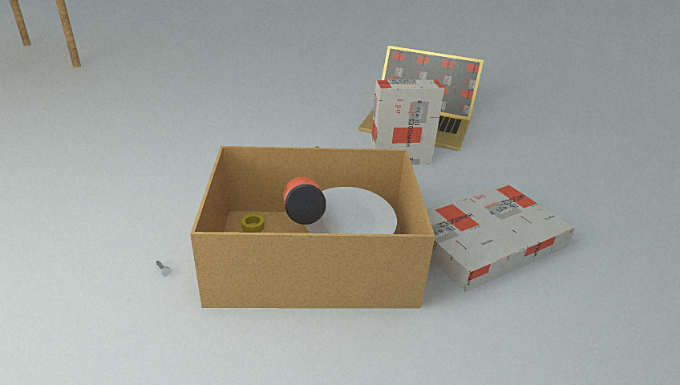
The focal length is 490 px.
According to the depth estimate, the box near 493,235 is 101.0 centimetres from the camera.
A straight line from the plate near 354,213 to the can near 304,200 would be 16.9 centimetres long.
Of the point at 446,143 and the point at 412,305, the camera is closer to the point at 412,305.
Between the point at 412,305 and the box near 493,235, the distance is 24.8 centimetres.
